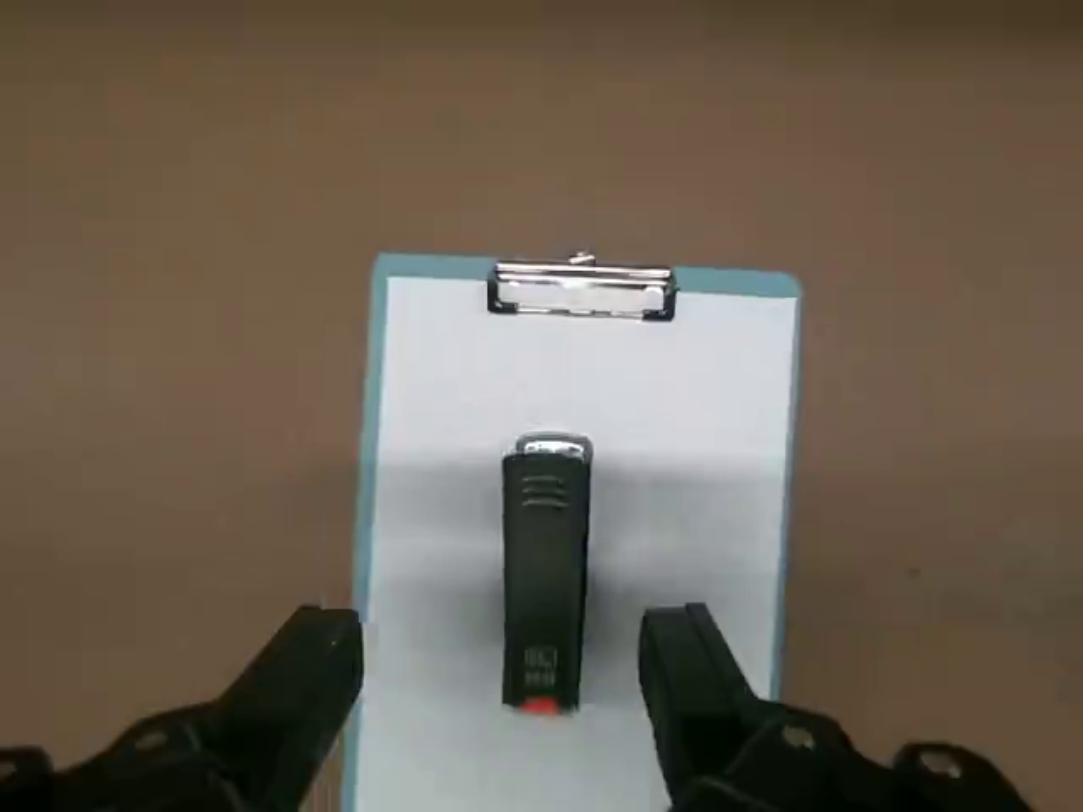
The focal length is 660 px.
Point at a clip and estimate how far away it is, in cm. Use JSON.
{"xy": [581, 293], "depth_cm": 33.5}
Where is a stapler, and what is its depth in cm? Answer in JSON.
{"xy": [547, 574], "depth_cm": 27.1}
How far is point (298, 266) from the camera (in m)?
0.347
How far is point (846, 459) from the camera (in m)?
0.332
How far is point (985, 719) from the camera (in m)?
0.328
